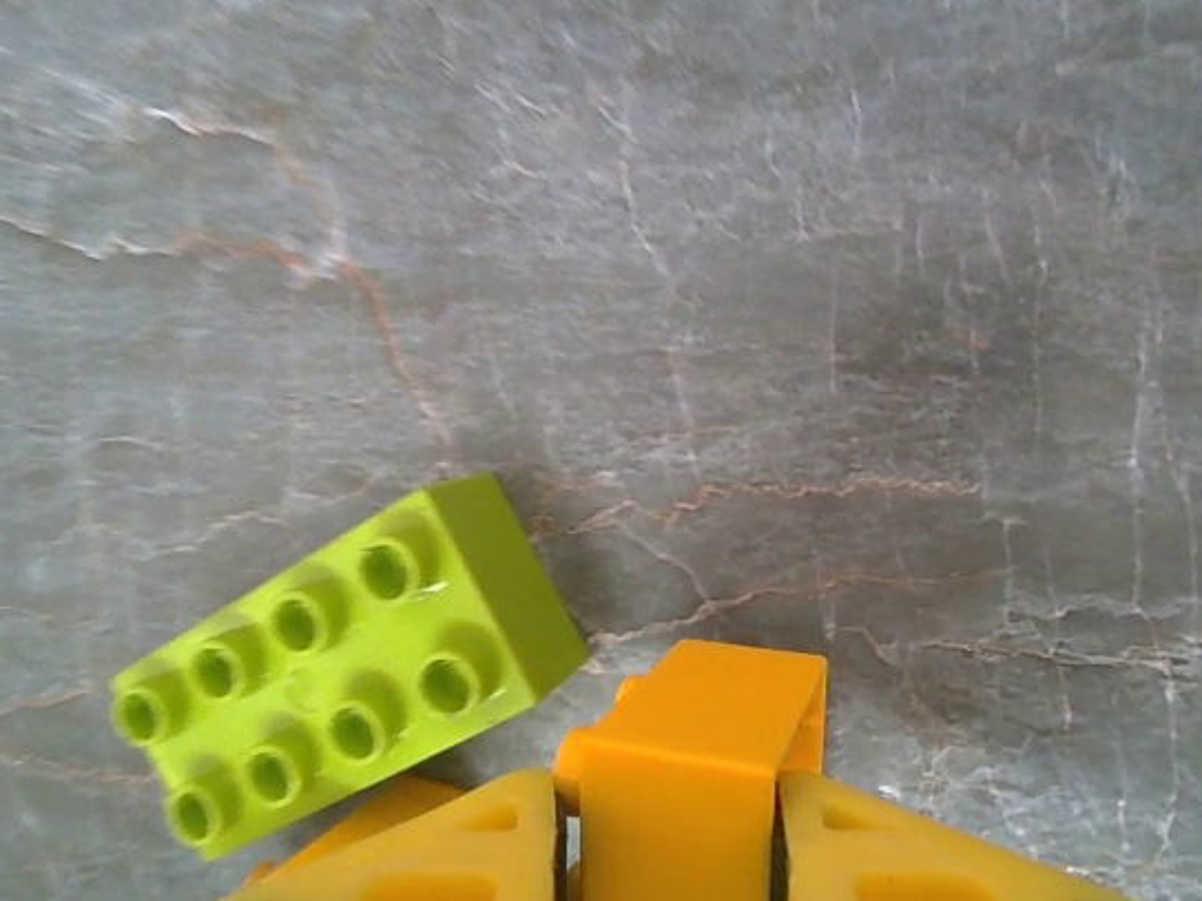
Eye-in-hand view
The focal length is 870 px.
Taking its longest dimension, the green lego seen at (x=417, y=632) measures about 66 millimetres.
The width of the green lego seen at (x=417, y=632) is 31 millimetres.
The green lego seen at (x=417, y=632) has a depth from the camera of 113 millimetres.
